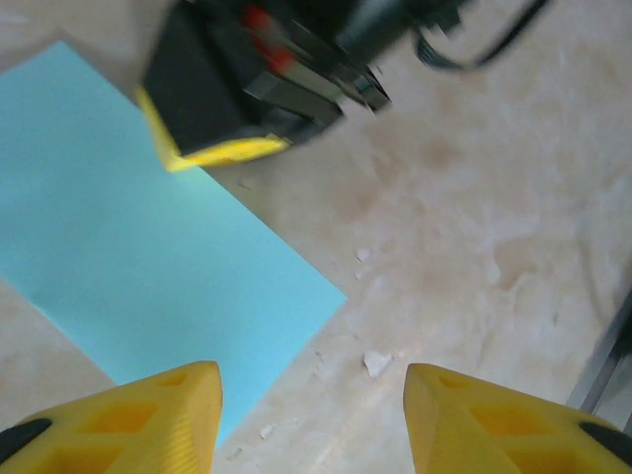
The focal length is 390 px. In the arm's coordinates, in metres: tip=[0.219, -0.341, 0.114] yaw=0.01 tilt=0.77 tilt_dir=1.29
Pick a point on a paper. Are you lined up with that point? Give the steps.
Paper: at (145, 262)
Where the gripper would land if lowered straight down: (256, 366)
Offset right in the picture: about -0.056 m
Offset up in the picture: about 0.048 m
Picture right, in the arm's axes = (cos(yaw), sin(yaw)) = (cos(0.01), sin(0.01)) = (1.000, 0.010)
Picture up, in the arm's axes = (-sin(yaw), cos(yaw)) = (-0.010, 1.000)
Move = offset right * picture right + offset up * picture up = -0.056 * (1.000, 0.010) + 0.048 * (-0.010, 1.000) = (-0.056, 0.047) m
Goal = tip + move = (0.219, -0.341) + (-0.056, 0.047) = (0.163, -0.294) m
Length of the move = sqrt((-0.056)^2 + 0.047^2) = 0.073 m
Lined up (within 0.02 m)? 0.073 >= 0.02, so no
